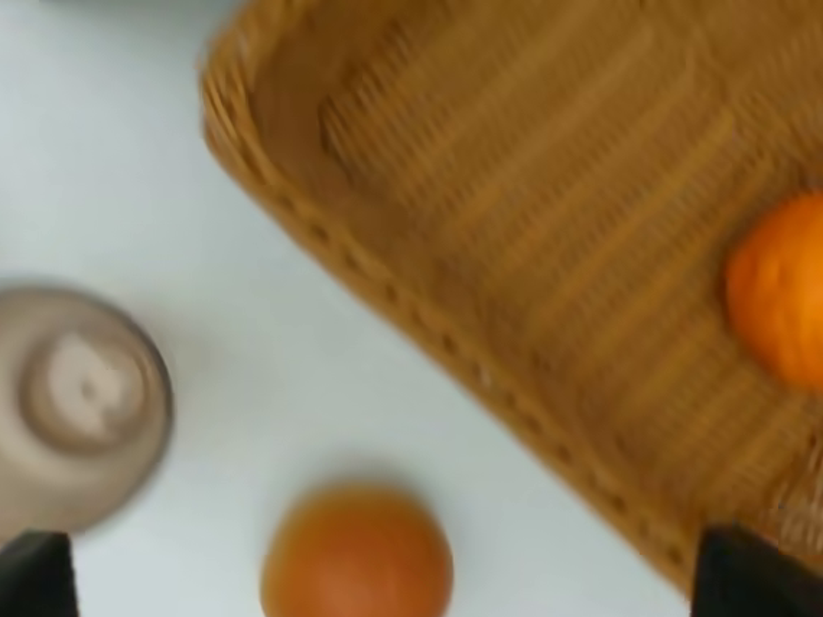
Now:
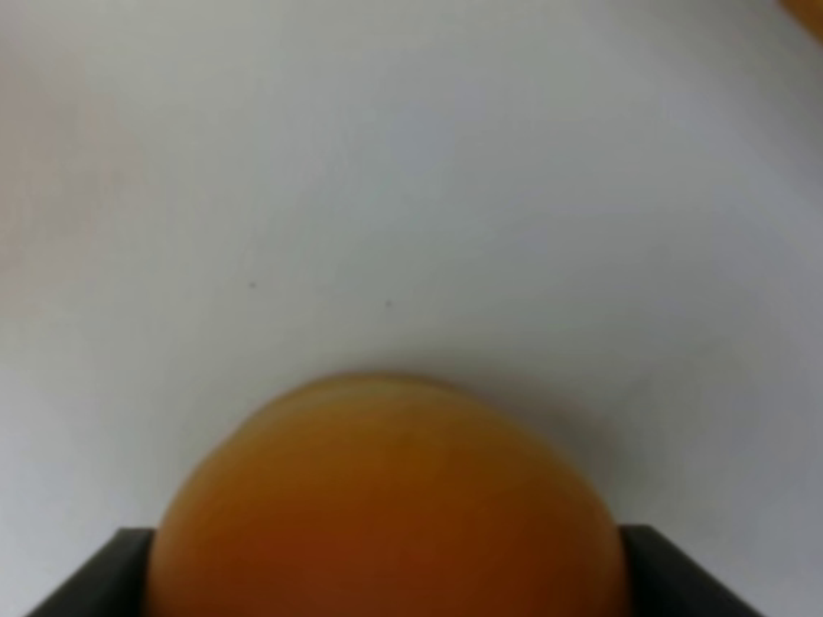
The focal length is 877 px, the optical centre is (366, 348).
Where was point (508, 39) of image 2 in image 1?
[400, 384]
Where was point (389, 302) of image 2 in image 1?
[347, 481]
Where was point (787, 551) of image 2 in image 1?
[500, 599]
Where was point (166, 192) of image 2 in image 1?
[264, 430]
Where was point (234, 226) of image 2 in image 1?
[289, 445]
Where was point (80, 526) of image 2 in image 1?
[205, 571]
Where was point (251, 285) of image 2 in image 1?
[293, 470]
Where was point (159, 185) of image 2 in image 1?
[262, 427]
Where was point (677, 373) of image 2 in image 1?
[458, 518]
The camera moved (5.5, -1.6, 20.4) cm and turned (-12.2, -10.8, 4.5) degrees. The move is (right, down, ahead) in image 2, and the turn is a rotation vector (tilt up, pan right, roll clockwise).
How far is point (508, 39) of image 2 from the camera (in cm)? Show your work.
Match in image 1: (400, 384)
Lens distortion: small
With the camera's turn undone = (400, 384) rotated by (12.2, 10.8, -4.5) degrees = (566, 184)
Shift in y = 184 − 39 = 145 px
Pixels from centre = 184 − 348 = -164 px
Depth = (focal length × move down − pixels from centre × move ahead) / shift = (877 × (-1.6) − (-164) × 20.4) / 145 = (-1403.2 − (-3345.6)) / 145 = 1942.4 / 145 = 13.4 cm
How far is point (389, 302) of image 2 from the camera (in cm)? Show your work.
Match in image 1: (347, 481)
Lens distortion: small
With the camera's turn undone = (347, 481) rotated by (12.2, 10.8, -4.5) degrees = (517, 288)
Shift in x = 517 − 389 = 128 px
Pixels from centre = 517 − 366 = 151 px
Depth = (focal length × move right − pixels from centre × move ahead) / shift = (877 × 5.5 − 151 × 20.4) / 128 = (4823.5 − 3080.4) / 128 = 1743.1 / 128 = 13.6 cm
